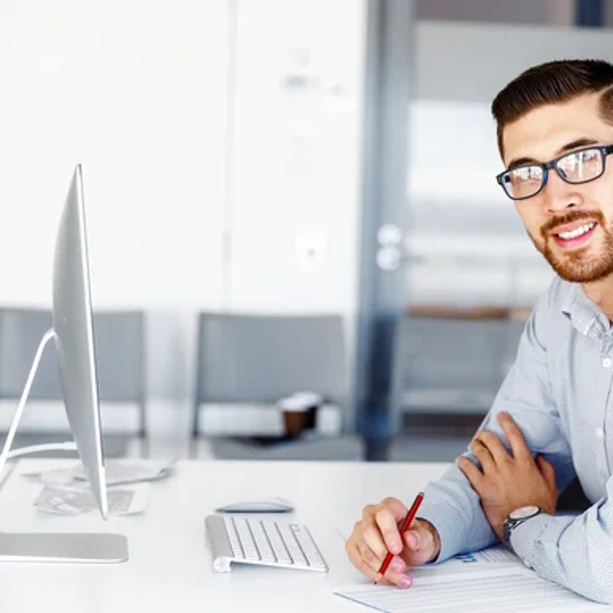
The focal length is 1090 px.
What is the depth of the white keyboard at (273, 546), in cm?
151.9
